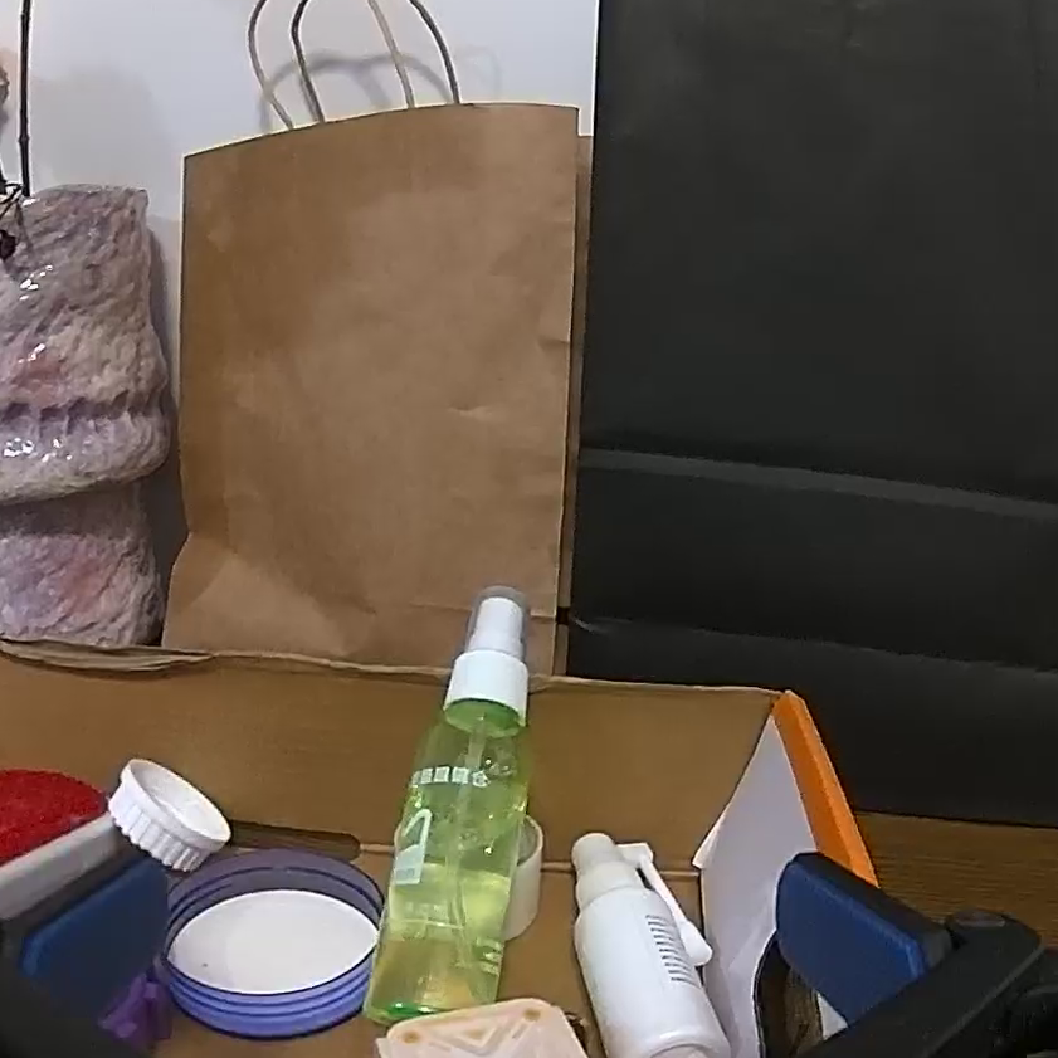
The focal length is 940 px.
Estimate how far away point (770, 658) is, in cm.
33.5
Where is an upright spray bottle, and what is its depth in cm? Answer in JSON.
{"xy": [462, 838], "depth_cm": 23.1}
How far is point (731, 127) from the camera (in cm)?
28.2
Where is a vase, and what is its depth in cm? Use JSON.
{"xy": [47, 423], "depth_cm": 39.3}
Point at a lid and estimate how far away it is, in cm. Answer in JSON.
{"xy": [273, 945], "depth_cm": 25.2}
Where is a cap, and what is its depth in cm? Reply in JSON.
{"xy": [166, 813], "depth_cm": 27.9}
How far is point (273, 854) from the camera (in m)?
0.293
